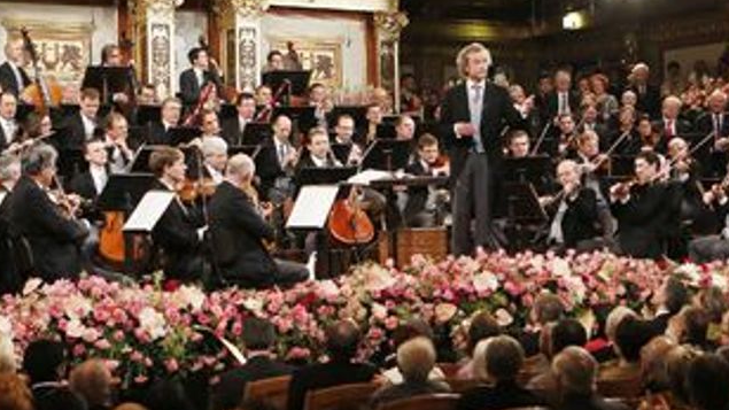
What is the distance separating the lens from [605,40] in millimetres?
21049

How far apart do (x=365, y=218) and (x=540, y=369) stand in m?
4.82

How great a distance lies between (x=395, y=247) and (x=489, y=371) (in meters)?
6.32

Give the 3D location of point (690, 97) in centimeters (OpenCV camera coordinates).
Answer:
(329, -109, 1608)

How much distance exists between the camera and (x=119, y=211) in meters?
10.3

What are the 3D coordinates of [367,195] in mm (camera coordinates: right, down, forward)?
(26, -66, 11482)

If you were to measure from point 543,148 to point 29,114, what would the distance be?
4.81 metres

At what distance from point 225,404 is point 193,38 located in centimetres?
1205

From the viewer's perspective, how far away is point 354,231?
11107mm

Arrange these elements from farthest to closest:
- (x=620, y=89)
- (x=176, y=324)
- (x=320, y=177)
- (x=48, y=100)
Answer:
(x=620, y=89)
(x=48, y=100)
(x=320, y=177)
(x=176, y=324)

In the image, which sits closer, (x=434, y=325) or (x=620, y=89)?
(x=434, y=325)

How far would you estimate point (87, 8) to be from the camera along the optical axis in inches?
677

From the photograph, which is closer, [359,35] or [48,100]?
[48,100]

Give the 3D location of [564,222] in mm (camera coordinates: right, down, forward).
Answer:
(1572, 137, 12629)

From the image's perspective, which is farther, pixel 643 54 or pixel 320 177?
pixel 643 54

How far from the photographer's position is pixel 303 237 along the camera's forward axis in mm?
11575

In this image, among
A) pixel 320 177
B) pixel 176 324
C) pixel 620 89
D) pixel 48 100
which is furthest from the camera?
pixel 620 89

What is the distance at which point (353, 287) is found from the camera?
832 cm

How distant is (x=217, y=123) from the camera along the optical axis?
12880 mm

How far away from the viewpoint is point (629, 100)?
15.1 meters

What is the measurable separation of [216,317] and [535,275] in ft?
6.20

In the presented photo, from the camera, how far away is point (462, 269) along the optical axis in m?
8.65

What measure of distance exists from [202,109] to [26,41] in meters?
2.10
